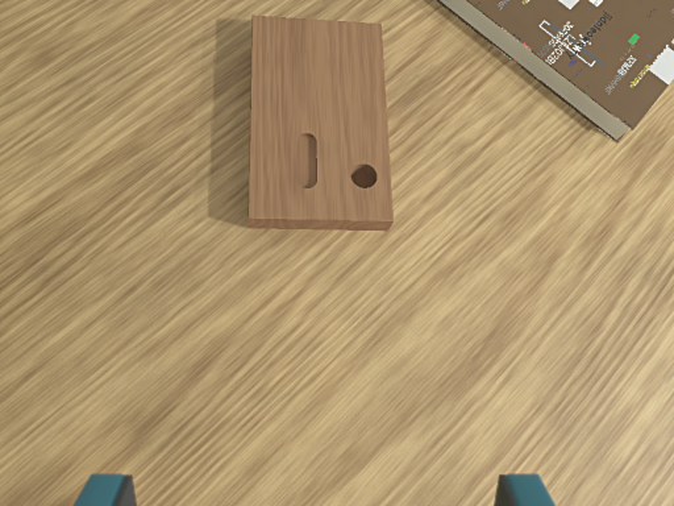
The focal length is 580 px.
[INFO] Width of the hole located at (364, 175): 1.7 cm
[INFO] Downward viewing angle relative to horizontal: 70 degrees
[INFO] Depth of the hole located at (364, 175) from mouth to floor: 1.2 cm
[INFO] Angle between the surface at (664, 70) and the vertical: 90 degrees
